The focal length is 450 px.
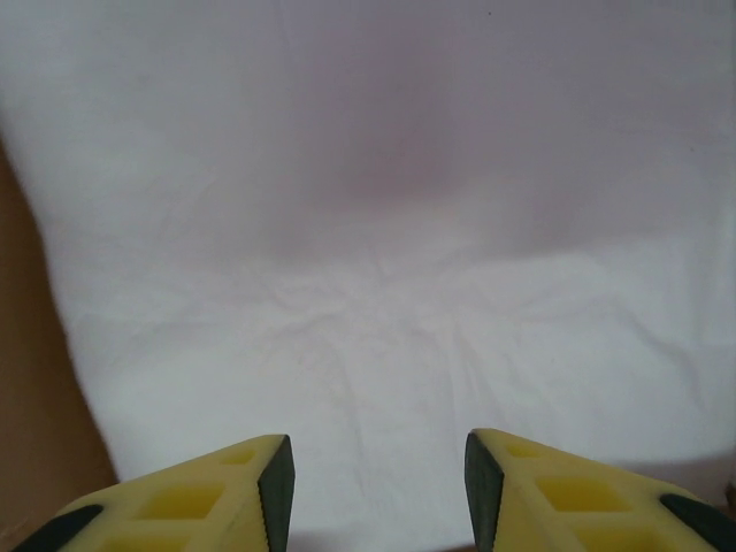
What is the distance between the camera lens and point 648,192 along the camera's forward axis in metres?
0.124

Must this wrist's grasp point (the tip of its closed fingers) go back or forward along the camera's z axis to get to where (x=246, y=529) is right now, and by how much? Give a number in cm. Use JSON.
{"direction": "back", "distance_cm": 2.8}

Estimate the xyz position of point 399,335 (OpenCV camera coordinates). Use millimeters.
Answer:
(8, 17, 134)

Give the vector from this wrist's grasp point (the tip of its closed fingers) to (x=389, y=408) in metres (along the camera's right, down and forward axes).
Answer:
(0.004, 0.004, 0.046)

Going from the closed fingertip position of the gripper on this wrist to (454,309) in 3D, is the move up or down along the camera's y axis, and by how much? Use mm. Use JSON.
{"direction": "up", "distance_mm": 27}

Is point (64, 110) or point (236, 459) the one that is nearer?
point (236, 459)

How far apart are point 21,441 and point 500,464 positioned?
125 mm

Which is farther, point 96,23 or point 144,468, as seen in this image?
point 144,468

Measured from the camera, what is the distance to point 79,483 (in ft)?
0.443

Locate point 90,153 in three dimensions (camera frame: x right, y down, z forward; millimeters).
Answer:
(-77, -34, 122)

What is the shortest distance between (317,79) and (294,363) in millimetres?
81

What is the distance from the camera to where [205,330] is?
0.133 metres

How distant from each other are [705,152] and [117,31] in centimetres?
16.0

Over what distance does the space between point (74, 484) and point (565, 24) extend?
7.51 inches

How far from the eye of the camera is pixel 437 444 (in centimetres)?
14.2

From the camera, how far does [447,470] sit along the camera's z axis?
144mm

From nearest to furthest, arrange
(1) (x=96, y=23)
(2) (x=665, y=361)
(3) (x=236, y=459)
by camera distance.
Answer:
(3) (x=236, y=459)
(1) (x=96, y=23)
(2) (x=665, y=361)

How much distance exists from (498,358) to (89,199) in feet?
0.417

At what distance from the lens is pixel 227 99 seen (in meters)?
0.120

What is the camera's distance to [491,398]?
0.138 m

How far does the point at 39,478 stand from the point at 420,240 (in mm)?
125

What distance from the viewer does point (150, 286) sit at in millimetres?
130

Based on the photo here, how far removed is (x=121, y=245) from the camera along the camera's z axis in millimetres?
128

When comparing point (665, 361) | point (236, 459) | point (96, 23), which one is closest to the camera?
point (236, 459)

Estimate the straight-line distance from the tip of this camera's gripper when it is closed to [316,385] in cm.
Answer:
4.8

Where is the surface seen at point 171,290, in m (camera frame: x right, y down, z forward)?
(-0.058, 0.004, 0.131)
